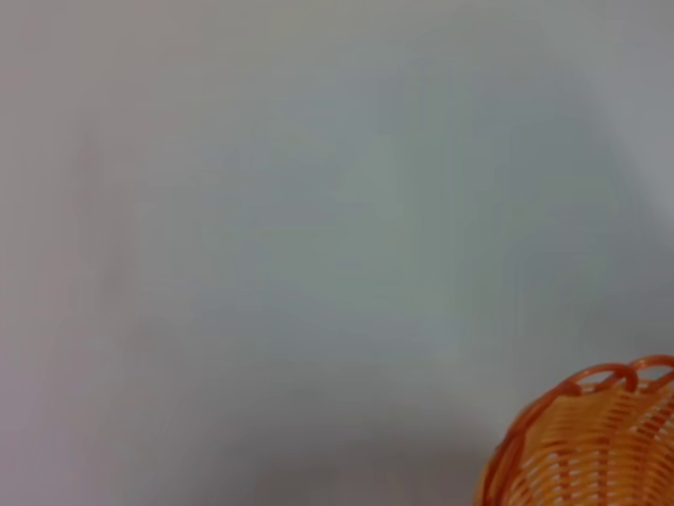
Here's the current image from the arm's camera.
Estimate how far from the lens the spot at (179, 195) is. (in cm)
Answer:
~34.9 cm
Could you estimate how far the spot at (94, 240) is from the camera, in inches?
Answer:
~12.9 in
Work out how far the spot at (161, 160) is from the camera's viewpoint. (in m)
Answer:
~0.358 m
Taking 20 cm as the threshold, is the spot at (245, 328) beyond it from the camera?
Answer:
yes
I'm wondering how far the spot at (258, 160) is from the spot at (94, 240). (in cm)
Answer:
~9.8 cm
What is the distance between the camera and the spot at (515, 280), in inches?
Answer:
~13.6 in
